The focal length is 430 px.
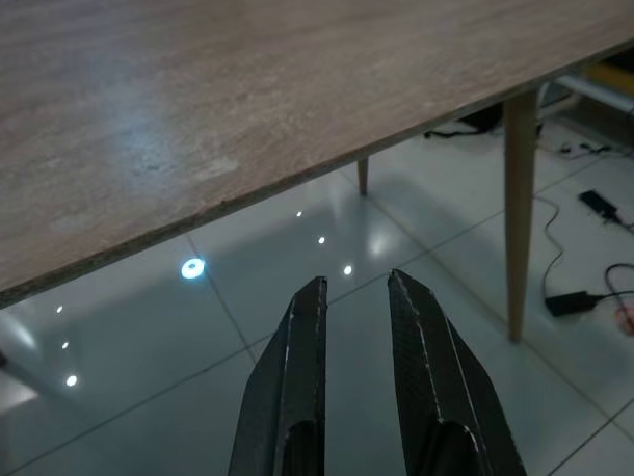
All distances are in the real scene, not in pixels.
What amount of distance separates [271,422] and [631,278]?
1278 millimetres

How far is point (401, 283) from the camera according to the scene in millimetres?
98

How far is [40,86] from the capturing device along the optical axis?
0.381m

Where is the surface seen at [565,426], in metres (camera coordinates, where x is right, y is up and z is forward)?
(0.471, -0.357, 0.797)

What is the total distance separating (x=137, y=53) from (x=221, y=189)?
27.4cm

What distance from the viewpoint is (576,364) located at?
88.6cm

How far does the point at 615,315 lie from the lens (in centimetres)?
97.5

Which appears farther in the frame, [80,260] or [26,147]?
[26,147]

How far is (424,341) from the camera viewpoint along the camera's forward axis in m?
0.078

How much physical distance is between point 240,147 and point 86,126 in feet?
0.422

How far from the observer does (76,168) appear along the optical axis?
0.897ft

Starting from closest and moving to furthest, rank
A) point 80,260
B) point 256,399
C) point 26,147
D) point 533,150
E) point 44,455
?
1. point 256,399
2. point 80,260
3. point 26,147
4. point 533,150
5. point 44,455

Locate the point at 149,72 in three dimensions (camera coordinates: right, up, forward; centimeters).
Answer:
(-15.5, 15.3, 39.3)

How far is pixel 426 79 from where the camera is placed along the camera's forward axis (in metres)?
0.346

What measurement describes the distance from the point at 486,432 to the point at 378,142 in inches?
9.17

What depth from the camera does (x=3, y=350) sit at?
0.957m

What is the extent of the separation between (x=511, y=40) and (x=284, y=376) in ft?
1.441

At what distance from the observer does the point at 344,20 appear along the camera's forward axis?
0.481 m

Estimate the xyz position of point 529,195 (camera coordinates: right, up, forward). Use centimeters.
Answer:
(32.2, 6.4, 63.6)

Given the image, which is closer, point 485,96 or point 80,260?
point 80,260

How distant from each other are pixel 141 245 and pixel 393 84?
0.232 metres

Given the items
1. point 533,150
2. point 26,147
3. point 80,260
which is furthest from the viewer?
point 533,150

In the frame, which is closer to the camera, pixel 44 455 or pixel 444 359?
pixel 444 359
